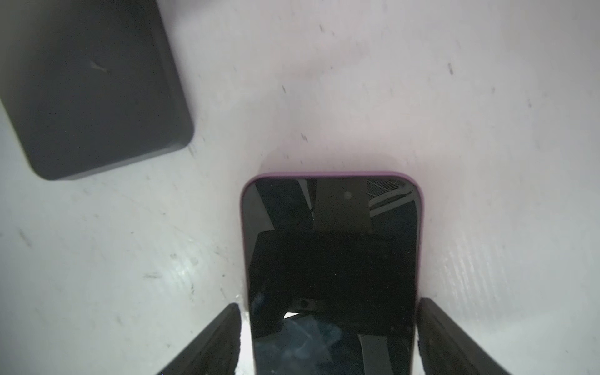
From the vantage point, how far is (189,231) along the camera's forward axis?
0.095 m

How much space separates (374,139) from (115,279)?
5.38 inches

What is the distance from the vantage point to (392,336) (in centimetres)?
9.0

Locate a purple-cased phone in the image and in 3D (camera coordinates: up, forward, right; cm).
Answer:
(331,246), at (-1.9, 8.6, 0.4)

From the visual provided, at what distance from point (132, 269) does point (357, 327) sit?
0.357 feet

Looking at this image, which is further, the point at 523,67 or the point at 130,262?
the point at 130,262

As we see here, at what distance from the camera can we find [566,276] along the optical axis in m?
0.089

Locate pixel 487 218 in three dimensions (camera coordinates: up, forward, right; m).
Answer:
(-0.008, 0.087, 0.068)

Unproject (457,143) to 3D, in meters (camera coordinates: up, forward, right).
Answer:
(0.021, 0.083, 0.054)

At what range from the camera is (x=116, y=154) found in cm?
8.6

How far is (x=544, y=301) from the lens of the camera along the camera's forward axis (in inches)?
3.59

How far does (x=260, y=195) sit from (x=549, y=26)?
122 mm

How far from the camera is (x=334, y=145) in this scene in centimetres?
8.6

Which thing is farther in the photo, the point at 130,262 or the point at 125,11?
the point at 130,262

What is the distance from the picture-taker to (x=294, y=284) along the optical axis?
9.0 cm

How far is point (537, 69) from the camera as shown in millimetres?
78

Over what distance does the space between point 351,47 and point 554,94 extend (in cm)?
7.8
